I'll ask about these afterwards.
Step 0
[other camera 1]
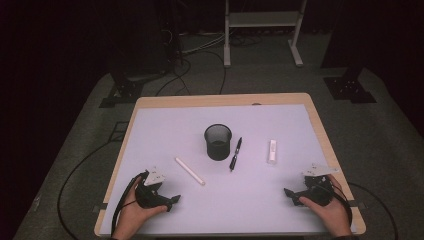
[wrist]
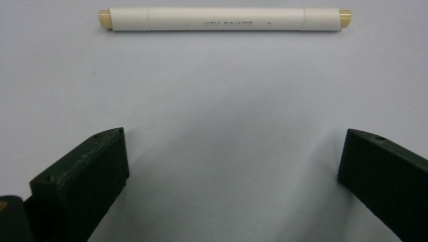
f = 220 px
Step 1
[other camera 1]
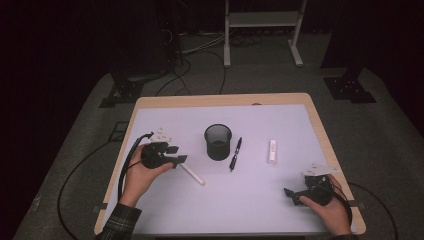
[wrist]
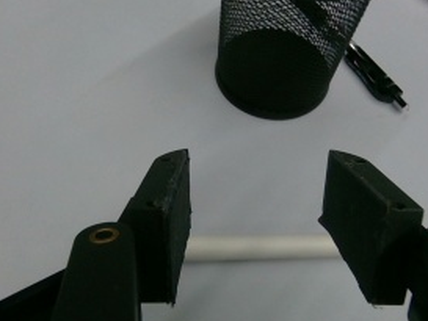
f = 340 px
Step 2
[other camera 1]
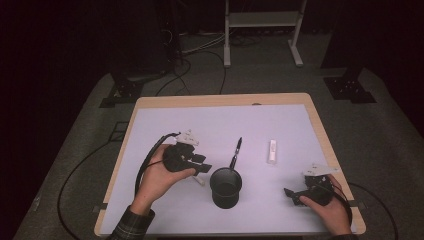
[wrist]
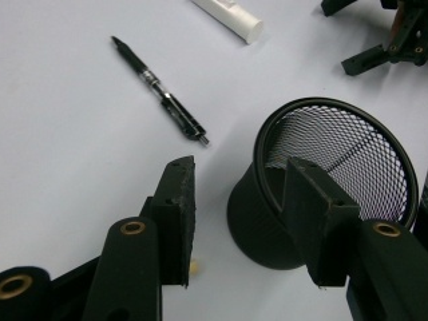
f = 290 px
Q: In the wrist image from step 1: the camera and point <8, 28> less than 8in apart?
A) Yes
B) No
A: B
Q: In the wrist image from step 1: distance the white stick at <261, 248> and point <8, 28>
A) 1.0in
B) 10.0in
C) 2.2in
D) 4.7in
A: B
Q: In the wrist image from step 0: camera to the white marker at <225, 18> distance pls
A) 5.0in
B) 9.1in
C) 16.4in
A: A
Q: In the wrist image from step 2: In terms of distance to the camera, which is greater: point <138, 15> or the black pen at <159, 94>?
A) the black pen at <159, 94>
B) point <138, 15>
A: B
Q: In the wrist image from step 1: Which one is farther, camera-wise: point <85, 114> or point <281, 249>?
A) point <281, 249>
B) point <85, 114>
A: B
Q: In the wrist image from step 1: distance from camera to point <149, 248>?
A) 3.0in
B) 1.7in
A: A
